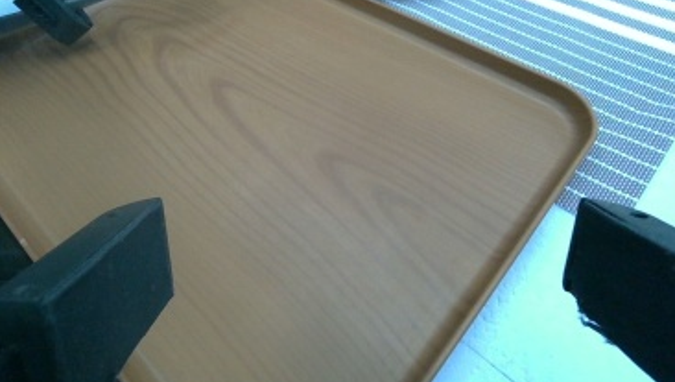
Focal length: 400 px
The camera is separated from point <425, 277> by 190 millimetres.
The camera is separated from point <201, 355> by 176 millimetres.
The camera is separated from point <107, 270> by 66 millimetres.
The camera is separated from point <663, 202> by 207 millimetres.
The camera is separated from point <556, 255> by 195 millimetres.
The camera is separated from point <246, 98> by 260 millimetres.
